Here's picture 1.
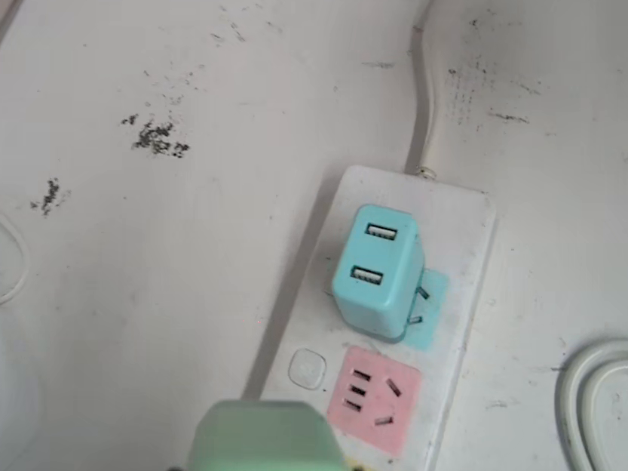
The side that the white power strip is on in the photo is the right.
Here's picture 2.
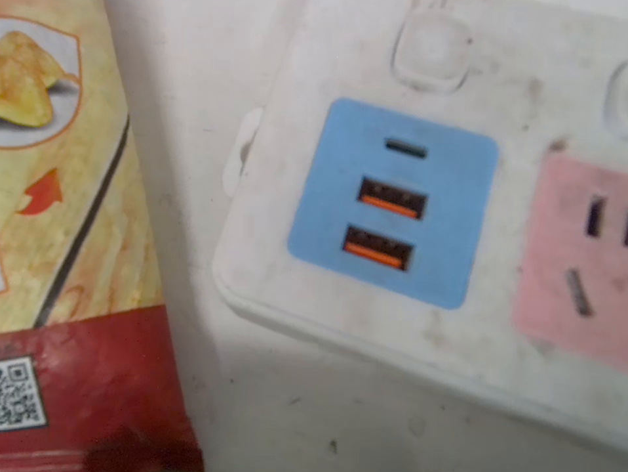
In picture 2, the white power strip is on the right.
